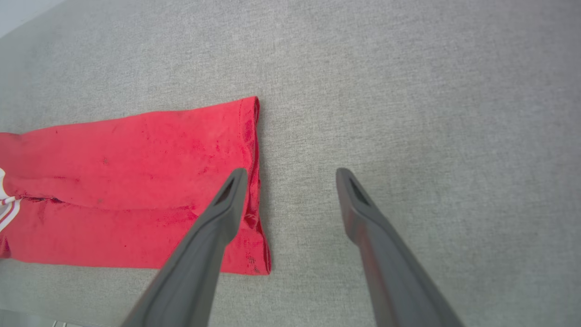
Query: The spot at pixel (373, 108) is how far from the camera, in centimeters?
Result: 17.9 cm
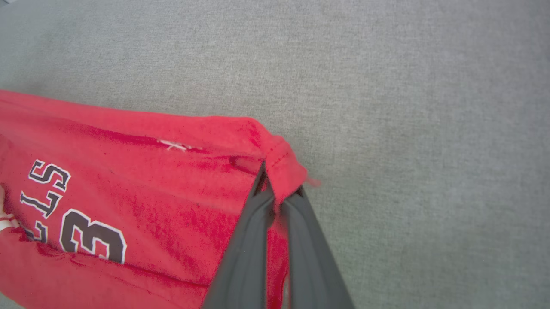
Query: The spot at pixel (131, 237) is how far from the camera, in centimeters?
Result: 17.7 cm
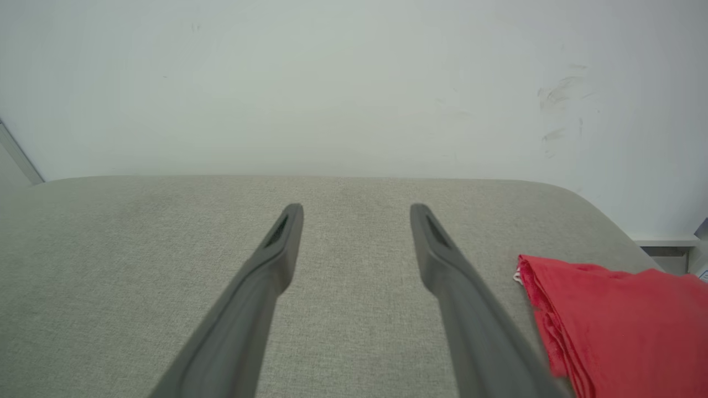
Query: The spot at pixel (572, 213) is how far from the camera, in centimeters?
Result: 39.2 cm
